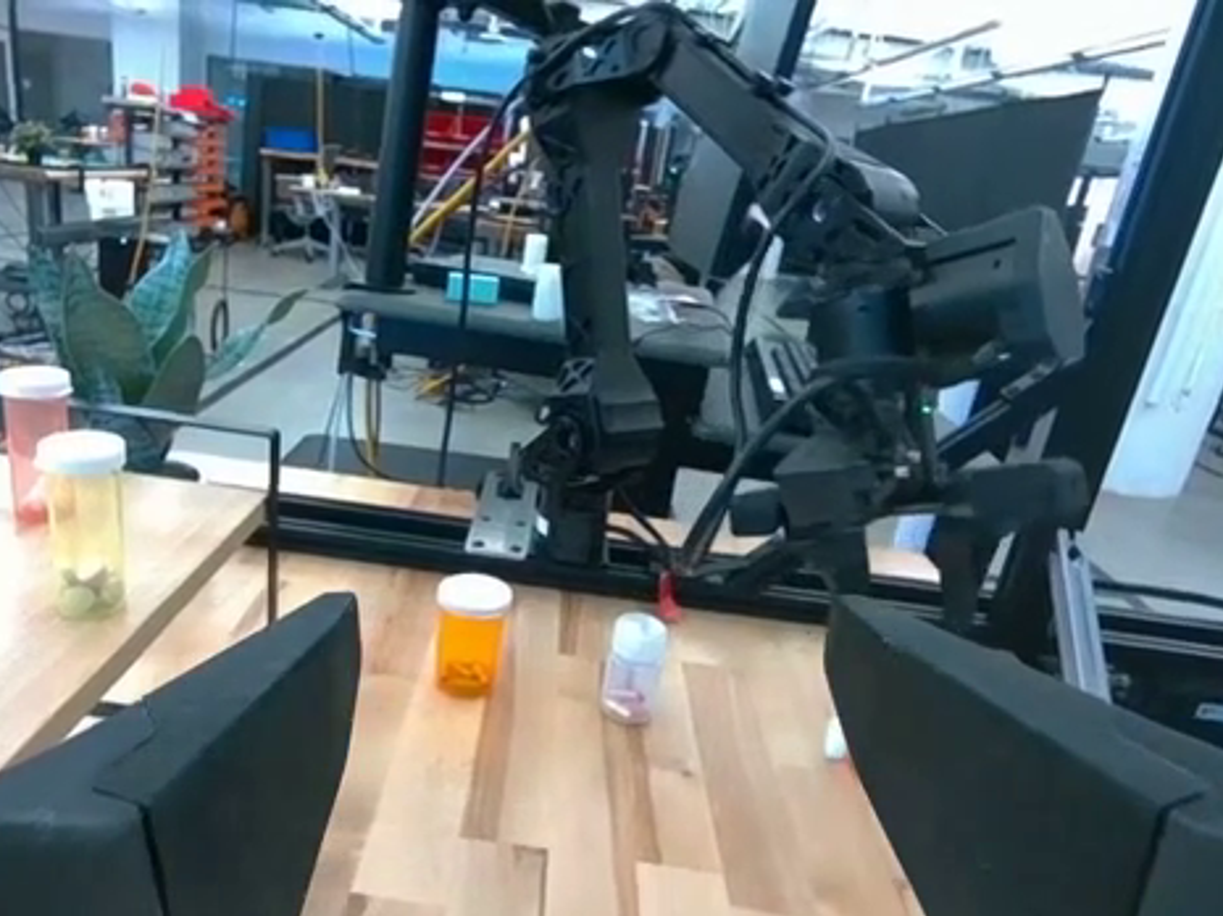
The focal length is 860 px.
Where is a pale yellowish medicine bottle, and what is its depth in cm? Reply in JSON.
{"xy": [77, 459], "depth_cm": 27.8}
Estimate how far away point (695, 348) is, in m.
0.937
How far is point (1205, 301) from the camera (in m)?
3.245
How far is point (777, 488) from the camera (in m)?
0.494
